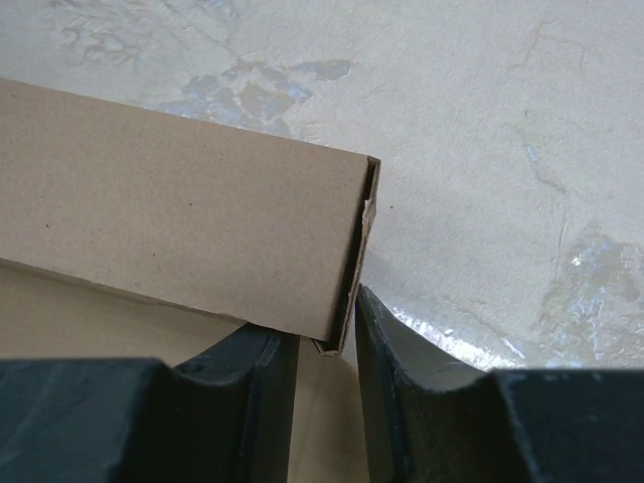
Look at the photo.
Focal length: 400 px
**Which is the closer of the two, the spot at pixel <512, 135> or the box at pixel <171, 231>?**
box at pixel <171, 231>

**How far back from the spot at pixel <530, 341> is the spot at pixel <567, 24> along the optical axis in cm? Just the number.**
4.4

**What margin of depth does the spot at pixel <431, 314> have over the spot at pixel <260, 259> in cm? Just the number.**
8.6

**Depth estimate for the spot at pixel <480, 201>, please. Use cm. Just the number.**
19.6

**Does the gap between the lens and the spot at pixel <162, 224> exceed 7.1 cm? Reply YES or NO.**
YES

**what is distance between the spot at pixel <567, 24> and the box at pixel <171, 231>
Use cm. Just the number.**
24.7

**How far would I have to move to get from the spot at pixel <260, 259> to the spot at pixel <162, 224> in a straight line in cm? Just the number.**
2.7

